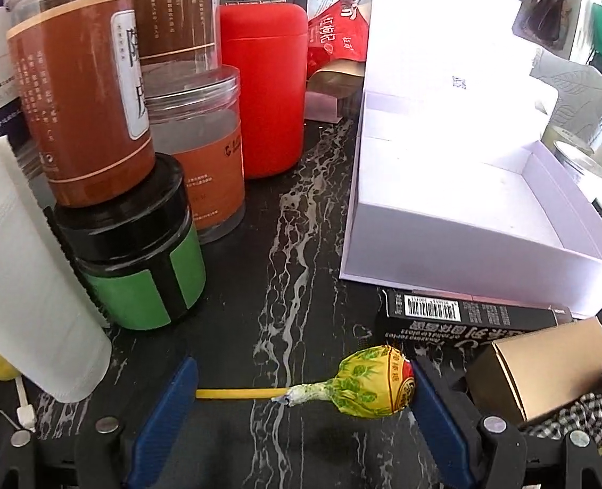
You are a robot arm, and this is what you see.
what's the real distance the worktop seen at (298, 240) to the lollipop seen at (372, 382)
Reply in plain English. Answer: The distance from the worktop seen at (298, 240) to the lollipop seen at (372, 382) is 14.9 cm.
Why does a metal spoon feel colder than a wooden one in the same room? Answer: Metal conducts heat away from your hand faster than wood does.
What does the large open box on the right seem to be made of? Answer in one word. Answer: Cardboard
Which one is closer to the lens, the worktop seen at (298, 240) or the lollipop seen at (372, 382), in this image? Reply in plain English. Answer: Out of the worktop seen at (298, 240) and the lollipop seen at (372, 382), closest to the camera is the lollipop.
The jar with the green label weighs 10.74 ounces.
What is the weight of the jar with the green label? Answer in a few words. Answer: 10.74 ounces
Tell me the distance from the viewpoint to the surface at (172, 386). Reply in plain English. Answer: The distance between the camera and the surface at (172, 386) comes out to 8.8 cm.
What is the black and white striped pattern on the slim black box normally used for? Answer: It is a barcode, which is scanned to identify a product.
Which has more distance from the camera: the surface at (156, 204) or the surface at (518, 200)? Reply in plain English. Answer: Between the surface at (156, 204) and the surface at (518, 200), the one that lies farther from the camera is the surface at (518, 200).
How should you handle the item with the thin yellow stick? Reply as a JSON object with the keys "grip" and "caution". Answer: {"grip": "close the jaws gently around it", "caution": "avoid squeezing hard, as the stick could bend or the candy could crack"}
